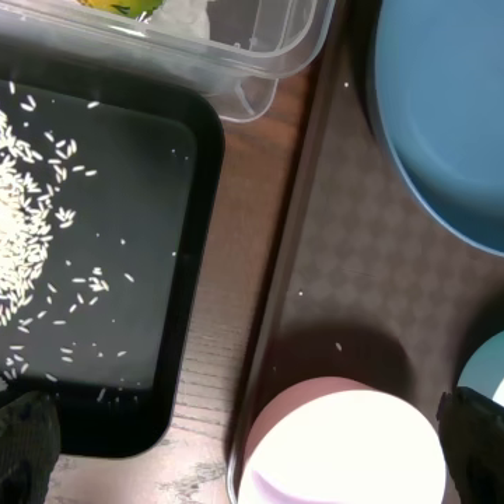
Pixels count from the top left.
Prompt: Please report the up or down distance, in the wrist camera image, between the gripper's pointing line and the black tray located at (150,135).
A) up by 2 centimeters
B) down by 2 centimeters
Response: A

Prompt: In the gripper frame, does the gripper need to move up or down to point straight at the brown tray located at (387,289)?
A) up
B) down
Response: B

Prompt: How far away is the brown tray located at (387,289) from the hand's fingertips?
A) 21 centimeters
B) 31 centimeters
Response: A

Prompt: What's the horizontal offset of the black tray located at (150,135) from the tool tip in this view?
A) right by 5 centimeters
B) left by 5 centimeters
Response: B

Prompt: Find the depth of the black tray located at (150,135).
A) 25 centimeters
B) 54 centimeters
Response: A

